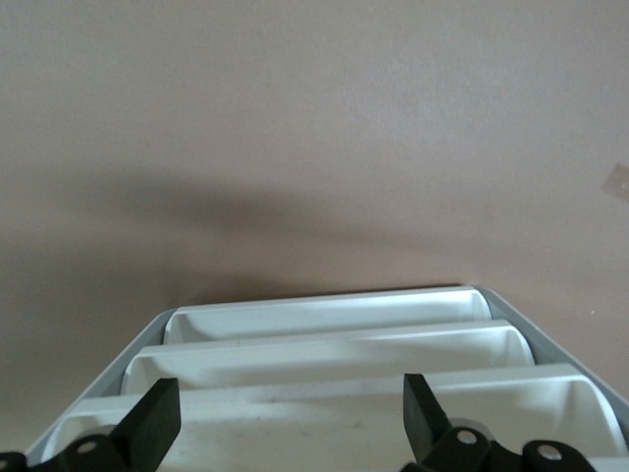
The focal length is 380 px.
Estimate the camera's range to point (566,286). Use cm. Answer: 32.6 cm
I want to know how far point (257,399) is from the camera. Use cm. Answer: 17.8 cm
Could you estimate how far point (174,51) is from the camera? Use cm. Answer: 27.6 cm
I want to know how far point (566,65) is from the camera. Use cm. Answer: 28.1 cm
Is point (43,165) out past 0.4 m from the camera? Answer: no
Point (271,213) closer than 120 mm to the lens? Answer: no
